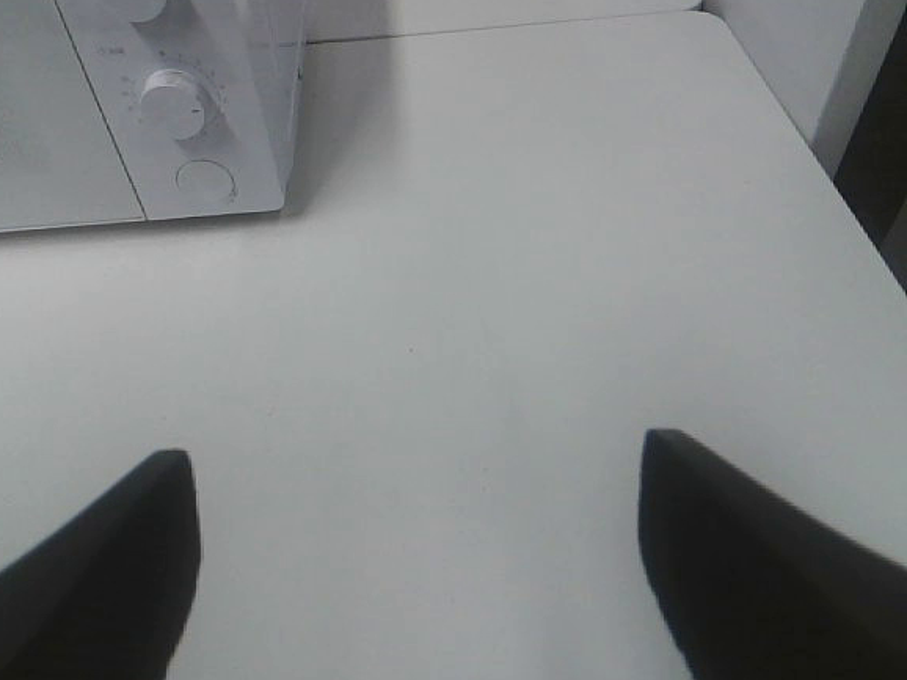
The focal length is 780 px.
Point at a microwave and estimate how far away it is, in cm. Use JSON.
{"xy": [93, 80], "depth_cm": 44.3}
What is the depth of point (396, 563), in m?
0.36
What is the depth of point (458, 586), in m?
0.35
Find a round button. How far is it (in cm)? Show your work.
Position in the image: (204, 179)
Opposite edges: (178, 182), (234, 182)
Size in the image = 234 - 178 = 56 px
Physical size: about 3.5 cm
Depth = focal length * physical size / size in the image = 780 * 3.5 / 56 = 48.8 cm
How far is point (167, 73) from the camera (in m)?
0.44
